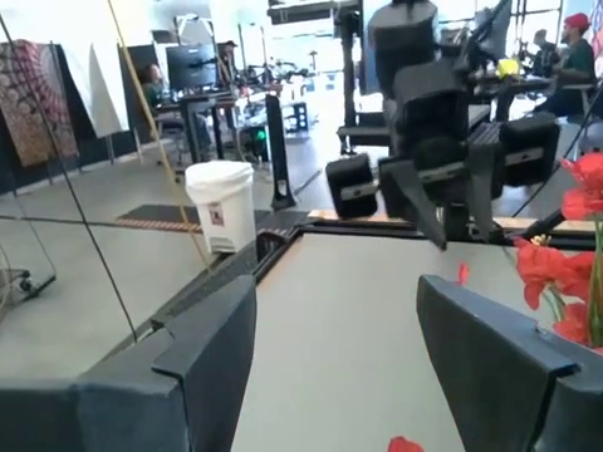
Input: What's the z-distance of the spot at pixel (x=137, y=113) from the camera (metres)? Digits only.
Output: 5.45
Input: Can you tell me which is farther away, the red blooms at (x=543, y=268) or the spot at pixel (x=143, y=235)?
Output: spot at pixel (x=143, y=235)
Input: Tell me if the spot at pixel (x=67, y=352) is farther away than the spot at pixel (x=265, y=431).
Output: Yes
